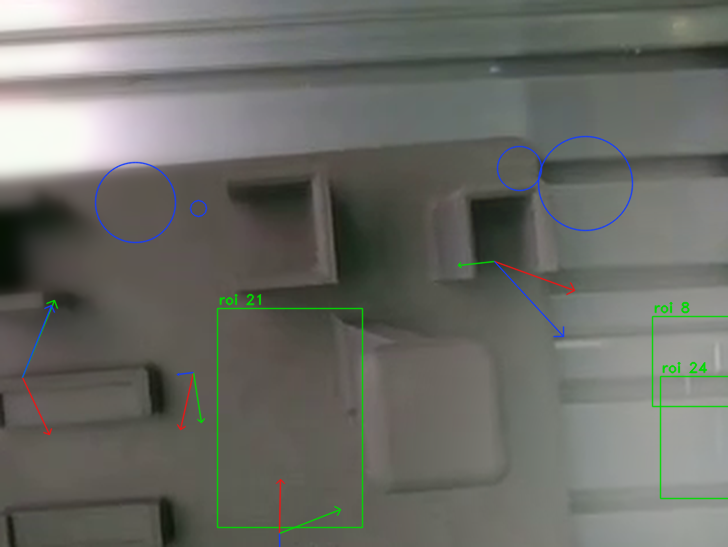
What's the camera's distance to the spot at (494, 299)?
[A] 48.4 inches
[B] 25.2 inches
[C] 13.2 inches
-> C
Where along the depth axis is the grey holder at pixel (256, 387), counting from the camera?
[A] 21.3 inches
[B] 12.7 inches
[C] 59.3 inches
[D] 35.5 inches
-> B
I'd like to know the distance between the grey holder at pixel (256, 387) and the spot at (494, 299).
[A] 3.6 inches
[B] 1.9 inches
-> A
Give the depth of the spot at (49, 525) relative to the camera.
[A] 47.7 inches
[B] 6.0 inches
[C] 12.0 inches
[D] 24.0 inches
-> C
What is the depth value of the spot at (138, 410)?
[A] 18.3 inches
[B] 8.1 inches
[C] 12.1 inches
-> C
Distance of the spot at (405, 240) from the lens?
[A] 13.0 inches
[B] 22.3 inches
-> A
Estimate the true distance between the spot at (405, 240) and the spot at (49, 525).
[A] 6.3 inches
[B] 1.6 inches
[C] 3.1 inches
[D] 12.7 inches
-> A
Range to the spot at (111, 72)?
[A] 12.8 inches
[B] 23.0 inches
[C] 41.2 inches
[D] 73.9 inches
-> A
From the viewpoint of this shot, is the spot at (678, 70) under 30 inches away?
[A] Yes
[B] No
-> A
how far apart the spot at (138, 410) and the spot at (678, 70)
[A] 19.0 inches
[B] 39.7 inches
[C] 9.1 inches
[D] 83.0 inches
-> C
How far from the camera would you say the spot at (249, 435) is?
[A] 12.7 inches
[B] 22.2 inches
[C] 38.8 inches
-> A
